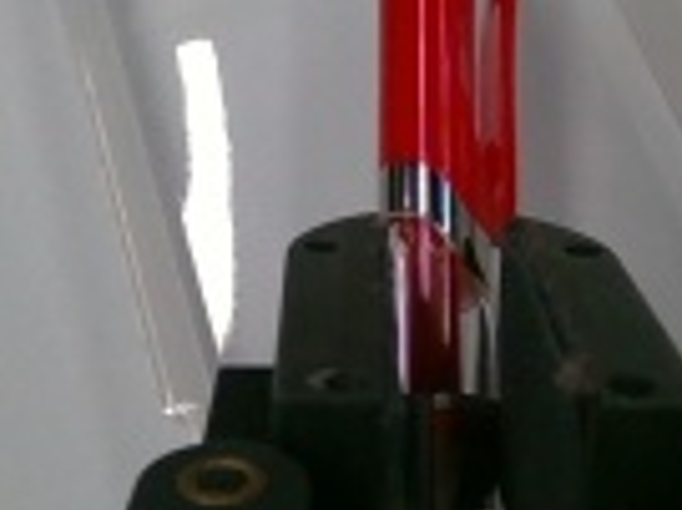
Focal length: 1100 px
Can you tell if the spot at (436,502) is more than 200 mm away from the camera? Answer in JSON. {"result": false}
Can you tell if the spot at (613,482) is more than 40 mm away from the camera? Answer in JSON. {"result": true}
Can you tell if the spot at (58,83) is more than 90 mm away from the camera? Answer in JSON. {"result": true}
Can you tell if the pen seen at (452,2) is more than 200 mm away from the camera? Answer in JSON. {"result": false}
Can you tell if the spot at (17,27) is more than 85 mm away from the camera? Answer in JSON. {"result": true}
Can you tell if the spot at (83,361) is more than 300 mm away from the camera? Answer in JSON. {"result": false}
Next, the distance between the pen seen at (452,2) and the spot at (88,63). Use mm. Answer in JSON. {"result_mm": 76}
